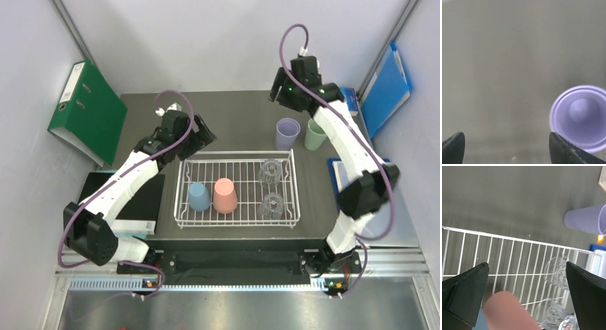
**Question:** Robot, is the lilac cup at pixel [585, 117] under 20 cm from your finger tips? (Y/N)
**Answer:** N.

